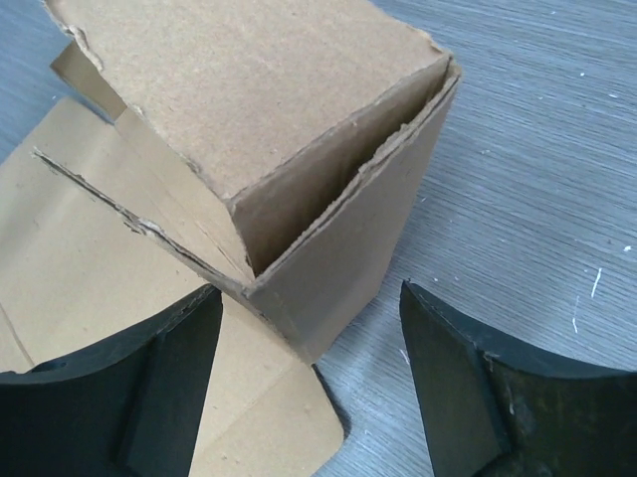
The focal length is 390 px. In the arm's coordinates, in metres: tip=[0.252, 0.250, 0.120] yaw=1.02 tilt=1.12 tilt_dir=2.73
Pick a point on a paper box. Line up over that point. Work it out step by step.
Paper box: at (81, 278)
Where the gripper would land: (355, 306)
Offset right in the image: about -0.223 m
Offset up in the image: about 0.024 m
Image right, in the arm's axes = (cos(yaw), sin(yaw)) = (cos(1.02), sin(1.02)) = (0.523, 0.852)
Image up, in the arm's axes = (-sin(yaw), cos(yaw)) = (-0.852, 0.523)
Move = offset right * image right + offset up * image up = -0.223 * (0.523, 0.852) + 0.024 * (-0.852, 0.523) = (-0.137, -0.177) m
Target = tip + move = (0.252, 0.250) + (-0.137, -0.177) = (0.115, 0.073) m
Length of the move = sqrt((-0.137)^2 + (-0.177)^2) = 0.224 m
Lined up before moving (within 0.02 m)? 0.224 >= 0.02, so no
